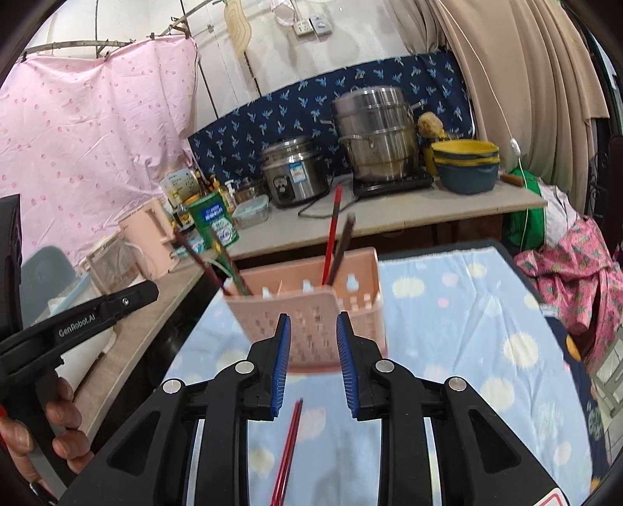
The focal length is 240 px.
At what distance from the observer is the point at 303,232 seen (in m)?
0.698

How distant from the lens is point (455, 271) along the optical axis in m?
0.401

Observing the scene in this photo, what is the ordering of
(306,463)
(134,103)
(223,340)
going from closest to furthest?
1. (306,463)
2. (223,340)
3. (134,103)

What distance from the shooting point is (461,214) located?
536mm

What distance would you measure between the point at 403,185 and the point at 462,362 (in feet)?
2.031

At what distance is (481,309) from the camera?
0.309 meters

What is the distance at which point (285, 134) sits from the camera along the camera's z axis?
1.037 metres

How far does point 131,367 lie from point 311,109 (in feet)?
3.772

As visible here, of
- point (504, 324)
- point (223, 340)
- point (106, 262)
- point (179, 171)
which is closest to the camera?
point (504, 324)

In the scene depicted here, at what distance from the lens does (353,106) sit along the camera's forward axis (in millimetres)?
633

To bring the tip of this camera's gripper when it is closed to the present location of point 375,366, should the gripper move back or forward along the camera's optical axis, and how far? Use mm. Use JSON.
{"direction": "back", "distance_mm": 52}

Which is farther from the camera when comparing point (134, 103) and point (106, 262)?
point (134, 103)

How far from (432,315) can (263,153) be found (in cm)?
82.7

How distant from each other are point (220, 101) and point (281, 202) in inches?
30.43

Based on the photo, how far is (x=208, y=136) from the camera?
1.082 m

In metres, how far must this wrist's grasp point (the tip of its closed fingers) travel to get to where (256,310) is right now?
0.155

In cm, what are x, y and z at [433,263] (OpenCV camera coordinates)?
(24.2, 0.4, 44.4)

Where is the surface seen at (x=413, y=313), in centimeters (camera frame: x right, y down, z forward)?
(15.9, 8.2, 35.3)

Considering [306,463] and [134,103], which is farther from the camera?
[134,103]

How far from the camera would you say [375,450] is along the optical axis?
19.7 centimetres

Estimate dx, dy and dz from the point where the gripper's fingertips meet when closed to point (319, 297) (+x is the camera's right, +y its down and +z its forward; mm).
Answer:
(6, 0, 117)

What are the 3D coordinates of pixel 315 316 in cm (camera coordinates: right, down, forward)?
(0.2, 6.0, 26.1)

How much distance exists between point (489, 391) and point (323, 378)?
22.2cm

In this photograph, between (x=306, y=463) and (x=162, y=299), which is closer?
(x=306, y=463)

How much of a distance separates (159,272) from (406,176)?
2.906ft

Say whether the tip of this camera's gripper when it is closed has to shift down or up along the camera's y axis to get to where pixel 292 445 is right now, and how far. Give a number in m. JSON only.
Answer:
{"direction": "down", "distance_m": 0.182}

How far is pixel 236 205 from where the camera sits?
1.106 m
